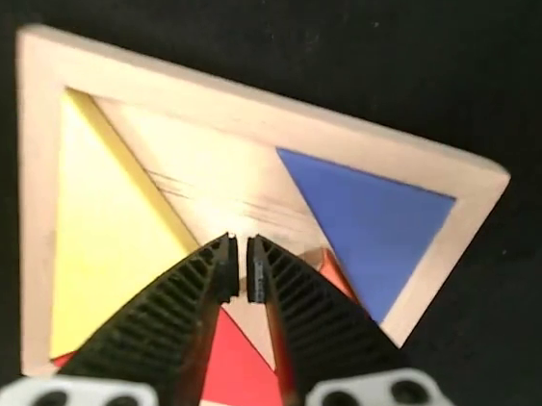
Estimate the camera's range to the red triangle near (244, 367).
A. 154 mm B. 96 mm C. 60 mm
A
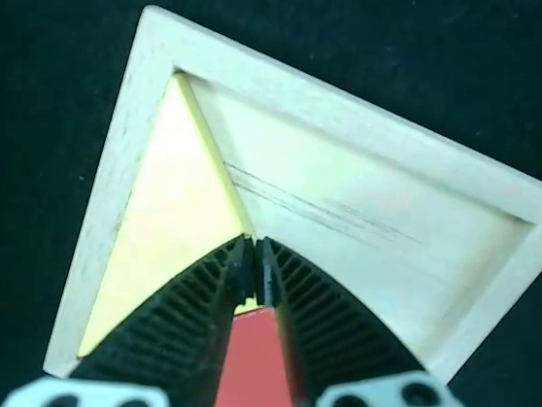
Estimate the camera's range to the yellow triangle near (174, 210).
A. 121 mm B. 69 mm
A
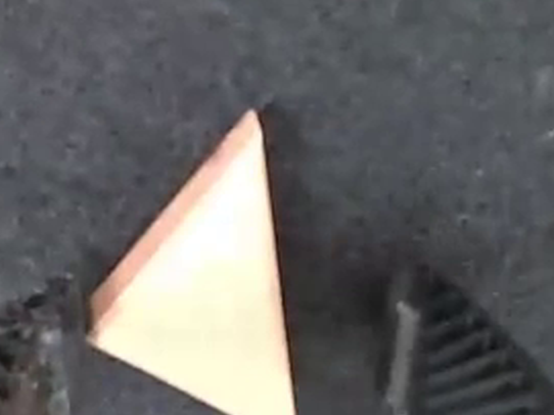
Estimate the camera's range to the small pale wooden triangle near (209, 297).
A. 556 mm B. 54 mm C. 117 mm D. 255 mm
C
